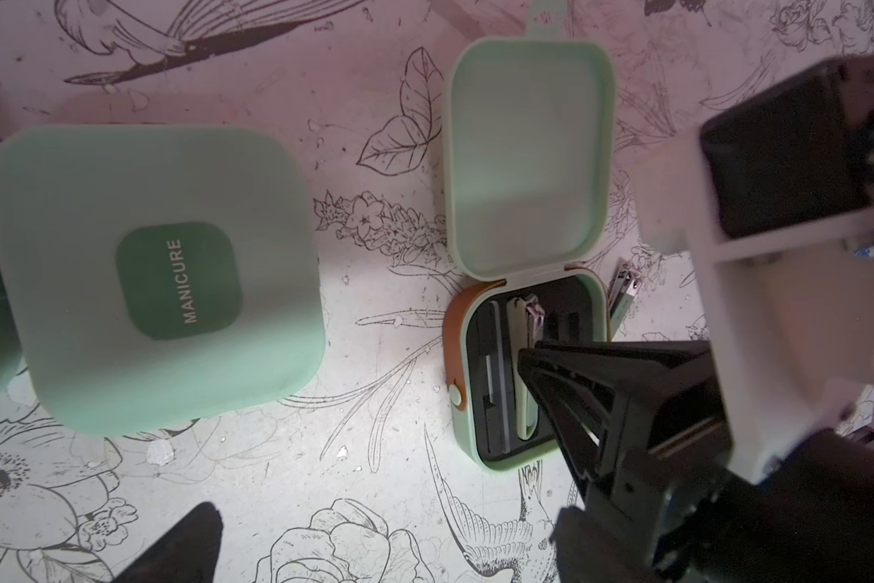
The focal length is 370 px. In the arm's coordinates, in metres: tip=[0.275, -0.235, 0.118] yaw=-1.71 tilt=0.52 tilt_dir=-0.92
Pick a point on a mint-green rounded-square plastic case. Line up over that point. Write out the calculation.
Mint-green rounded-square plastic case: at (150, 225)
Going straight down, the gripper lands at: (316, 399)
Offset right in the image ≈ -0.065 m
Offset up in the image ≈ 0.079 m
Image right, in the arm's axes = (cos(yaw), sin(yaw)) = (cos(-1.71), sin(-1.71)) = (-0.139, -0.990)
Image up, in the arm's axes = (-sin(yaw), cos(yaw)) = (0.990, -0.139)
Move = offset right × image right + offset up × image up = -0.065 × (-0.139, -0.990) + 0.079 × (0.990, -0.139) = (0.087, 0.053) m
New position = tip + move = (0.275, -0.235) + (0.087, 0.053) = (0.362, -0.182) m
Length of the move = √(0.087² + 0.053²) = 0.102 m
Lined up to begin with (within 0.02 m)? 0.102 ≥ 0.02, so no
